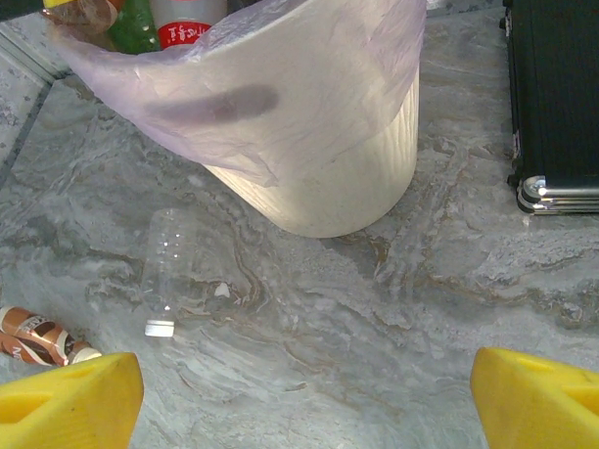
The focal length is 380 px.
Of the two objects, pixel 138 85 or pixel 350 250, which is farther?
pixel 350 250

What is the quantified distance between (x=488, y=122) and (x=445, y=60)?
0.382 ft

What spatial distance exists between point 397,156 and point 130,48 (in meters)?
0.246

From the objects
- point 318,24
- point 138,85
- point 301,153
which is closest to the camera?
point 318,24

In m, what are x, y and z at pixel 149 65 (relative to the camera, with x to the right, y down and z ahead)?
(-0.076, -0.081, 0.193)

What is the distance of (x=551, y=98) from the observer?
368 mm

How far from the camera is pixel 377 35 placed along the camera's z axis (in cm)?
20.6

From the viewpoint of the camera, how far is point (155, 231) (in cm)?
54.4

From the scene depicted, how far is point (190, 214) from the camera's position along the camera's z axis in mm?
541

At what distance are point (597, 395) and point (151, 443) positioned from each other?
1.557 ft

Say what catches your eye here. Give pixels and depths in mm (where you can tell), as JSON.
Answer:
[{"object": "brown bottle", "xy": [27, 336], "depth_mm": 480}, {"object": "clear bottle", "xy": [164, 268]}, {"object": "black case", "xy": [561, 87], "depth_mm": 369}]

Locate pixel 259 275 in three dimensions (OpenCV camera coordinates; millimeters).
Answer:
(-48, 62, 468)

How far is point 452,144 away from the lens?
452 mm

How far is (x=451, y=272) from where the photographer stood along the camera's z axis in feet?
1.298

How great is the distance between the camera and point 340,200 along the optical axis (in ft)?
1.172

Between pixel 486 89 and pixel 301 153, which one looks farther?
pixel 486 89

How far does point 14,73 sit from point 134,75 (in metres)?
0.792

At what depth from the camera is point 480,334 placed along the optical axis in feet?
1.196
